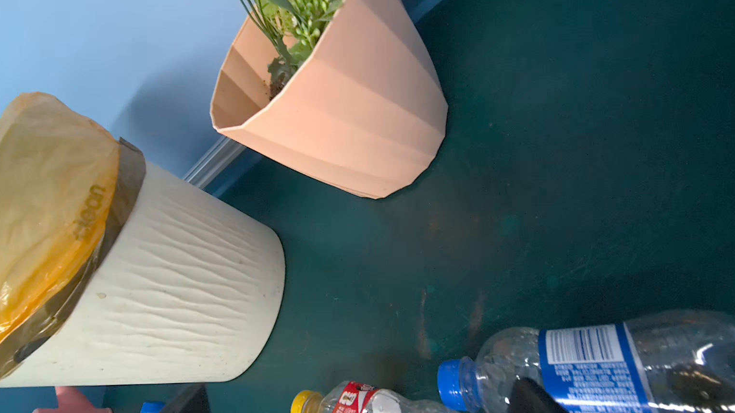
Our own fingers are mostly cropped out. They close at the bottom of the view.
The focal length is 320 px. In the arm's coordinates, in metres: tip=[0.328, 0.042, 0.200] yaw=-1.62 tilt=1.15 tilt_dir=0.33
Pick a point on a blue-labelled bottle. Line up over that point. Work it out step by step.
Blue-labelled bottle: at (609, 388)
Going straight down, the gripper lands at: (499, 409)
Gap right in the image ~ 0.056 m
Gap up in the image ~ 0.007 m
Image right, in the arm's axes = (cos(yaw), sin(yaw)) = (cos(-1.62), sin(-1.62)) = (-0.049, -0.999)
Image up, in the arm's axes = (-sin(yaw), cos(yaw)) = (0.999, -0.049)
Move = gap right * image right + gap up * image up = 0.056 * (-0.049, -0.999) + 0.007 * (0.999, -0.049) = (0.004, -0.056) m
New position = tip + move = (0.328, 0.042) + (0.004, -0.056) = (0.332, -0.014) m
Length of the move = sqrt(0.004**2 + (-0.056)**2) = 0.056 m
Already lined up (within 0.02 m)? 0.056 >= 0.02, so no
